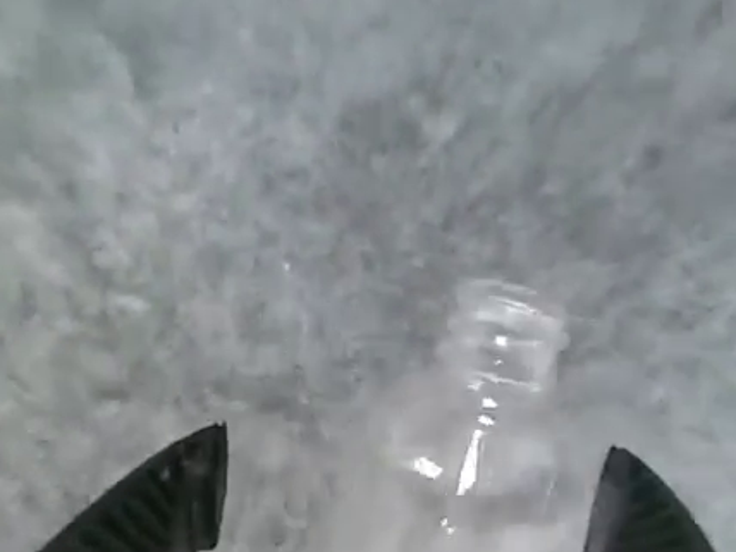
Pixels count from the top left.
Say the depth of the surface at (x=607, y=176). Report lengths in mm. A rough figure will do. Tell me briefly. I'd estimate 143mm.
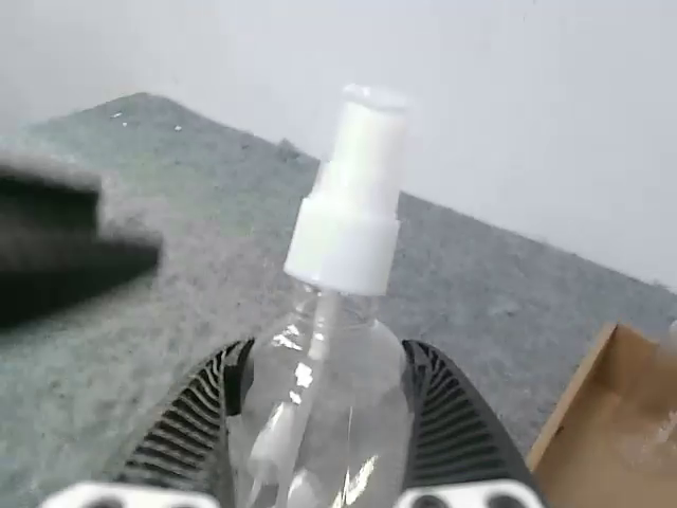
Say the depth of the surface at (x=467, y=479). Report lengths in mm. A rough figure will do. Tell me briefly. I'd estimate 80mm.
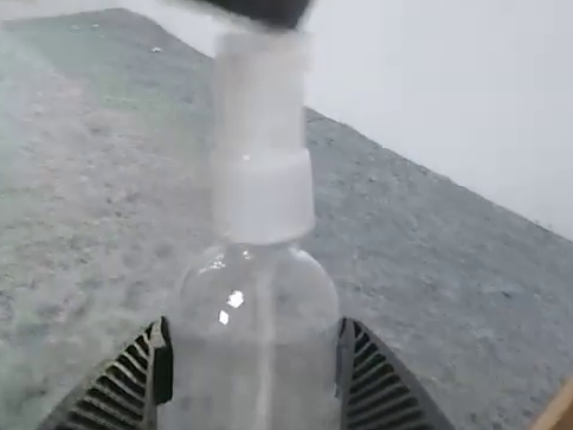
Say the depth of the surface at (x=162, y=371). Report lengths in mm. A rough figure will do. Tell me briefly. I'd estimate 116mm.
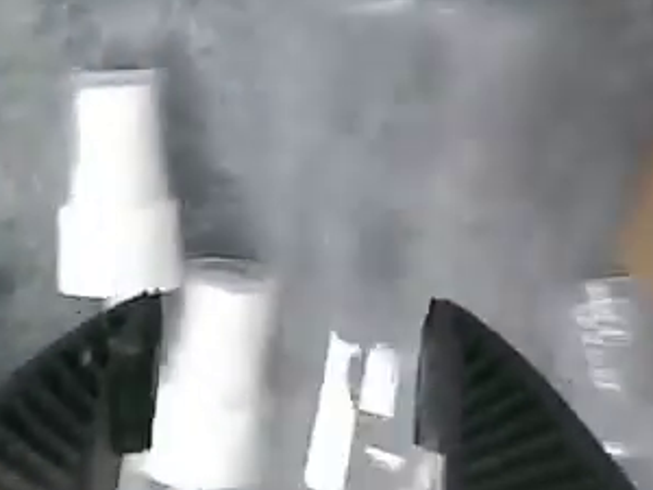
Say the depth of the surface at (x=127, y=27). Report lengths in mm. A rough figure will do. Tell me briefly. I'd estimate 190mm.
